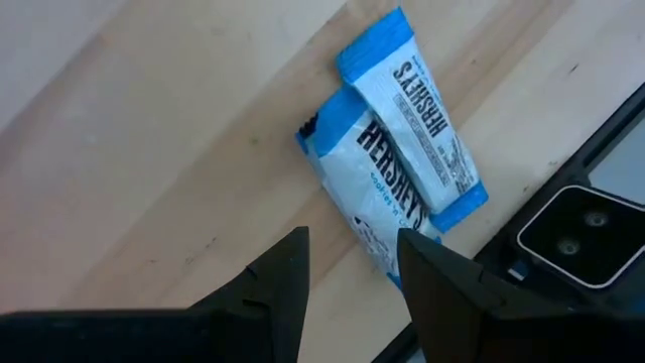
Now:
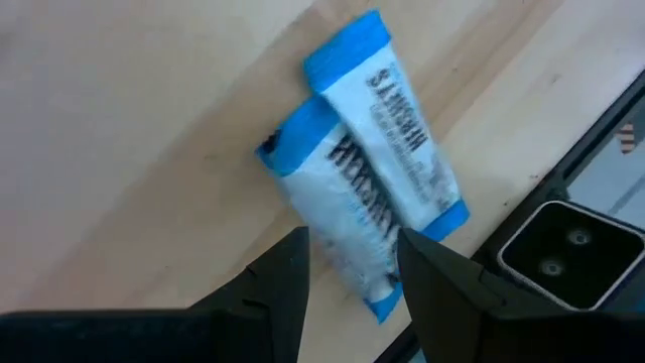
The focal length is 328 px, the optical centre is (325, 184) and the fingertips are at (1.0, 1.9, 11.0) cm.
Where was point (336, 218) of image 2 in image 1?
[364, 197]
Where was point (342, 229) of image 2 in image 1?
[368, 207]
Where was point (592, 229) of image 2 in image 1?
[608, 211]
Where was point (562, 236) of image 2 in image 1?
[580, 218]
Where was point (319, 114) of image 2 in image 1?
[350, 102]
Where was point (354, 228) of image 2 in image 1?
[379, 206]
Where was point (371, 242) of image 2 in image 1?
[394, 219]
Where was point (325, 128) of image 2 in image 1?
[354, 115]
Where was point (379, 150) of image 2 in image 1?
[402, 135]
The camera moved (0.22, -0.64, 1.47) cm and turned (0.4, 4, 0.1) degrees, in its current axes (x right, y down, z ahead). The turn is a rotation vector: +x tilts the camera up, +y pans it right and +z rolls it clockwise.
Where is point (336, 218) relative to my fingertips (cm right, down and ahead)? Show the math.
In image 1: (364, 197)
Lens distortion: small
Corrected for the turn = (364, 197) rotated by (-0.4, -4, -0.1) degrees = (341, 199)
Shift in y = 199 - 218 = -19 px
Pixels from centre = 199 - 184 = 15 px
Depth = (focal length × move down - pixels from centre × move ahead) / shift = (328 × (-0.64) - 15 × 1.47) / (-19) = (-209.92 - 22.05) / (-19) = -231.97 / (-19) = 12.2 cm
Right of the camera = (x - centre x) × depth / focal length = (336 - 325) × 12.2 / 328 = 0.4 cm
Down from the camera = (y - centre y) × depth / focal length = (218 - 184) × 12.2 / 328 = 1.3 cm
From the fingertips = (right, down, depth) - fingertips = (0.4, 1.3, 12.2) - (1.0, 1.9, 11.0) = (-0.6, -0.6, 1.2) cm
If I closed now, would that point be between the fingertips? maybe
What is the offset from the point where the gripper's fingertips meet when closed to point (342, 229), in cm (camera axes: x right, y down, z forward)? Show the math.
In image 1: (368, 207)
Lens distortion: small
Corrected for the turn = (368, 207) rotated by (-0.4, -4, -0.1) degrees = (345, 209)
Shift in y = 209 - 229 = -20 px
Pixels from centre = 209 - 184 = 25 px
Depth = (focal length × move down - pixels from centre × move ahead) / shift = (328 × (-0.64) - 25 × 1.47) / (-20) = (-209.92 - 36.75) / (-20) = -246.67 / (-20) = 12.3 cm
Right of the camera = (x - centre x) × depth / focal length = (342 - 325) × 12.3 / 328 = 0.6 cm
Down from the camera = (y - centre y) × depth / focal length = (229 - 184) × 12.3 / 328 = 1.7 cm
From the fingertips = (right, down, depth) - fingertips = (0.6, 1.7, 12.3) - (1.0, 1.9, 11.0) = (-0.4, -0.2, 1.3) cm
If I closed now, would that point be between the fingertips? maybe
